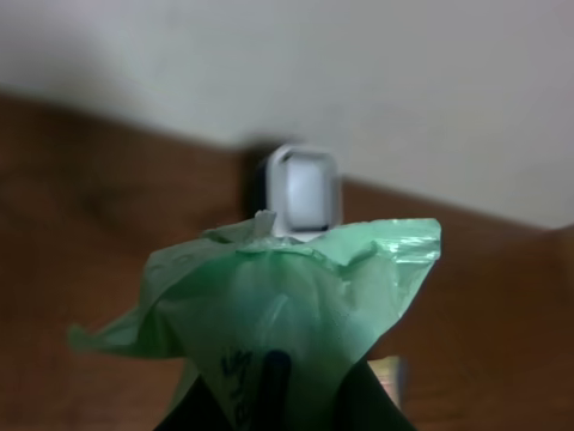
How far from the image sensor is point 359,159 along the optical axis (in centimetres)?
53.4

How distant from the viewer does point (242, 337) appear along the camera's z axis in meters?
0.08

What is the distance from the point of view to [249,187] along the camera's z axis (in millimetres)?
466

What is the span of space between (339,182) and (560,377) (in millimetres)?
558

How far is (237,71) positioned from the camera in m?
0.36

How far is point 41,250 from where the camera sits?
31.9 centimetres

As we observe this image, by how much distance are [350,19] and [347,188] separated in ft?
0.91

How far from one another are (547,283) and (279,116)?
2.368ft

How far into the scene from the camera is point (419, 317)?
0.55 m

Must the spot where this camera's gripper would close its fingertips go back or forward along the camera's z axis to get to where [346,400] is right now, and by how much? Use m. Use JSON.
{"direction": "back", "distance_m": 0.030}

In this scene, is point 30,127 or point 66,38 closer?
point 66,38

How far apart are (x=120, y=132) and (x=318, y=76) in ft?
0.69

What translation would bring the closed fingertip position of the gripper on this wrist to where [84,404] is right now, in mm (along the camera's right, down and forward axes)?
(-155, 114, 202)

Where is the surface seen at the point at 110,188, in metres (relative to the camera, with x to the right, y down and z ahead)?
(-0.171, -0.026, 0.371)

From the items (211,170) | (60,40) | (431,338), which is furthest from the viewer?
(431,338)

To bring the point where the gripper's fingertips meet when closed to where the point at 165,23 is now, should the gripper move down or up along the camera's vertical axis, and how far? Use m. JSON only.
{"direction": "up", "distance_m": 0.186}

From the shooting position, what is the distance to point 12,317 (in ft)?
0.96

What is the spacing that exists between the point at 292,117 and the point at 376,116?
97 millimetres

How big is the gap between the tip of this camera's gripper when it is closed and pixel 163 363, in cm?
28.5

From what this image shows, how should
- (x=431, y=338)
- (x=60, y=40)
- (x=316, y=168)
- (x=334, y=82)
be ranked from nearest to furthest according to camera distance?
(x=60, y=40) < (x=334, y=82) < (x=316, y=168) < (x=431, y=338)

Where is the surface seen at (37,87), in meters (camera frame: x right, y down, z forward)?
(-0.231, -0.118, 0.351)

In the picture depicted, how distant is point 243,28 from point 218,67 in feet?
0.16

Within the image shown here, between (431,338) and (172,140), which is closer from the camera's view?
(172,140)

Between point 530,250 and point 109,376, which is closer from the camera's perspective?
point 109,376

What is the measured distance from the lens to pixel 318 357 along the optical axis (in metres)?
0.08

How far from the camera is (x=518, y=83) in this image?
417 millimetres

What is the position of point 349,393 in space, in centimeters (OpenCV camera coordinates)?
(1.1, 3.0, 6.6)
